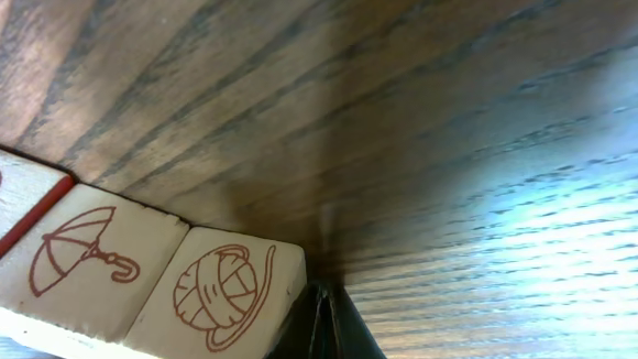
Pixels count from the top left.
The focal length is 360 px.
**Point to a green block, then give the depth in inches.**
There isn't a green block in this view.

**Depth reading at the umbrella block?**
The depth is 3.1 inches.

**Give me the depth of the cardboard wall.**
I can't find the cardboard wall in this picture.

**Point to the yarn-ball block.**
(224, 290)

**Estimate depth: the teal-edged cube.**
I'd need a view that shows the teal-edged cube, and this one doesn't.

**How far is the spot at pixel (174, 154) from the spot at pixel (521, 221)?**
Close to 2.6 inches.

